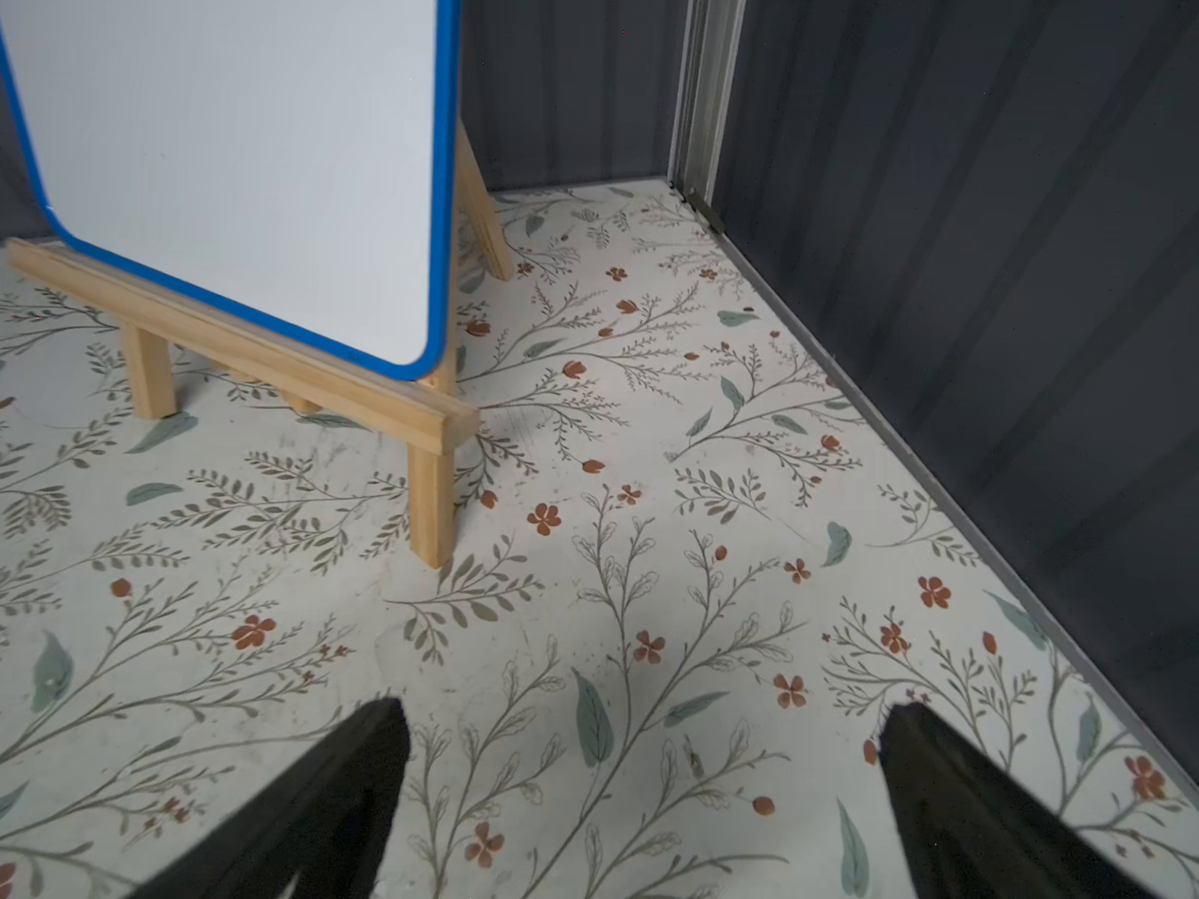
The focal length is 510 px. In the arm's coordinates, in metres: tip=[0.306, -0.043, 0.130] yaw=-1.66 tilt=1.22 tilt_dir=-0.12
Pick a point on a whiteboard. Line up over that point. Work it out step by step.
Whiteboard: pixel (223, 156)
Going straight down, the gripper lands at: (622, 835)
Offset right in the image ≈ -0.162 m
Offset up in the image ≈ 0.167 m
Image right, in the arm's axes = (cos(yaw), sin(yaw)) = (cos(-1.66), sin(-1.66)) = (-0.089, -0.996)
Image up, in the arm's axes = (-sin(yaw), cos(yaw)) = (0.996, -0.089)
Move = offset right × image right + offset up × image up = -0.162 × (-0.089, -0.996) + 0.167 × (0.996, -0.089) = (0.181, 0.146) m
New position = tip + move = (0.306, -0.043) + (0.181, 0.146) = (0.487, 0.103) m
Distance to move = √(0.181² + 0.146²) = 0.233 m
Lined up to begin with (within 0.02 m)? 0.233 ≥ 0.02, so no
